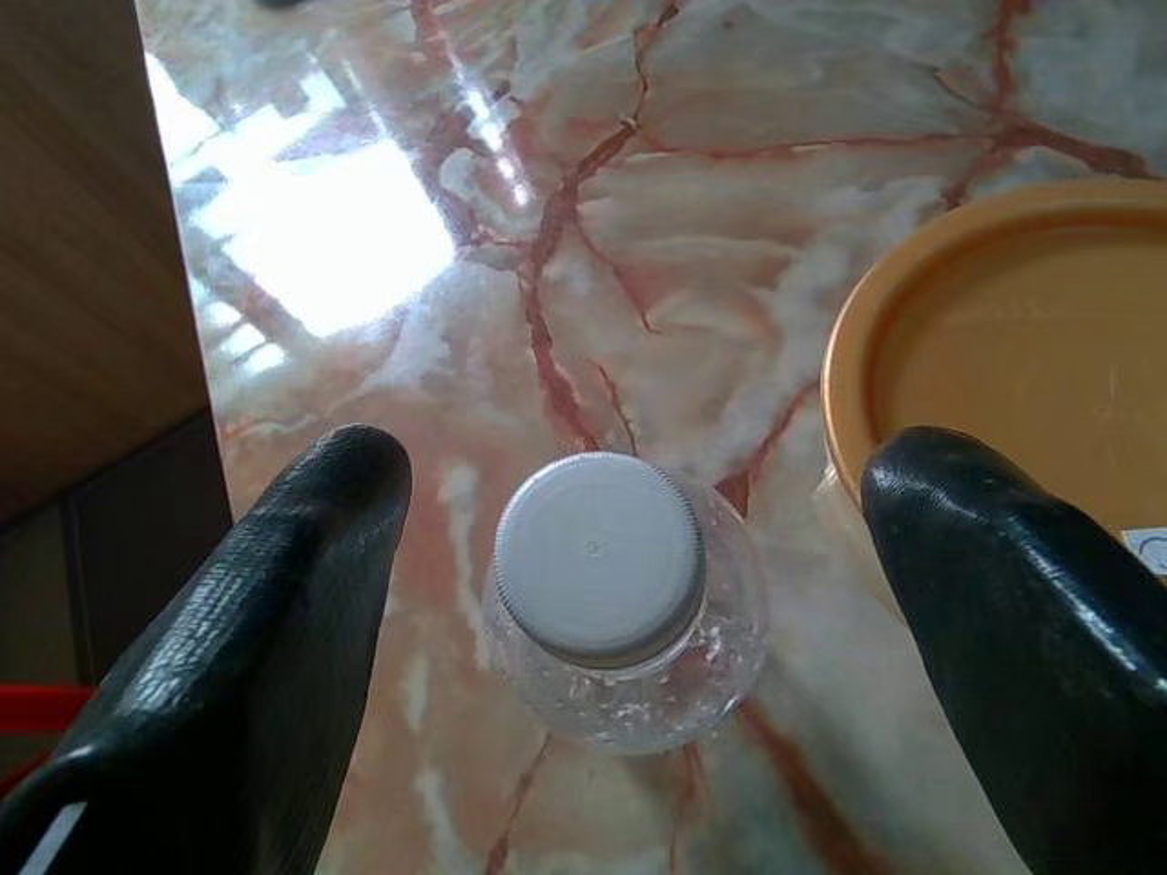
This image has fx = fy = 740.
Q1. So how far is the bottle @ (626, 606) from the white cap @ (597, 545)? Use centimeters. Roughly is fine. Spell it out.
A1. one centimetre

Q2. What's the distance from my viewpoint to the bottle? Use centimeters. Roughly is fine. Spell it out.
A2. nine centimetres

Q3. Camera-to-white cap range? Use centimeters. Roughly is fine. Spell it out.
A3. ten centimetres

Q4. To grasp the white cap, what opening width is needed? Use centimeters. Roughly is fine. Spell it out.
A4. three centimetres

